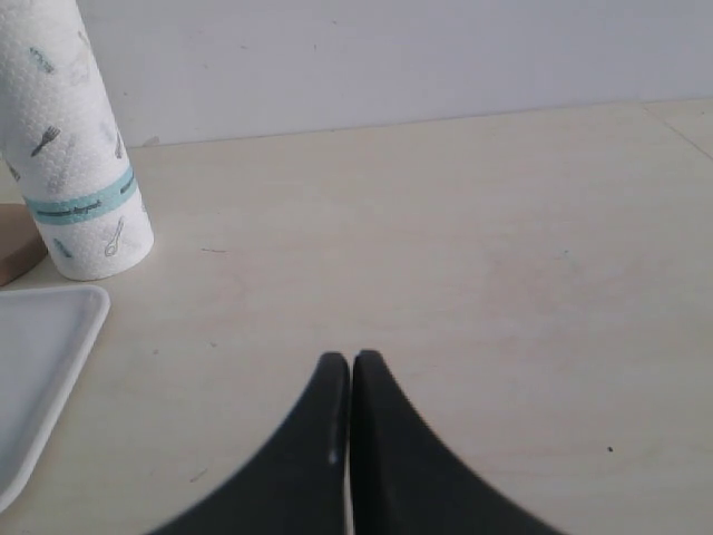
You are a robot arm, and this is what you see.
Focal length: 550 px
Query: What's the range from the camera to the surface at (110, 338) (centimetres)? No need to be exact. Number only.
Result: 40
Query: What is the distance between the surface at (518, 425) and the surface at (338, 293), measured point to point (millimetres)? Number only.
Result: 165
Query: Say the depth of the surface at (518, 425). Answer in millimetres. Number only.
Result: 312
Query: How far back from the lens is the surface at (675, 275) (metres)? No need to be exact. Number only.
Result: 0.41
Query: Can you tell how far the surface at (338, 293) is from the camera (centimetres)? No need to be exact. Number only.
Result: 42
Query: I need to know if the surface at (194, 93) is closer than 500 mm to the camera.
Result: no
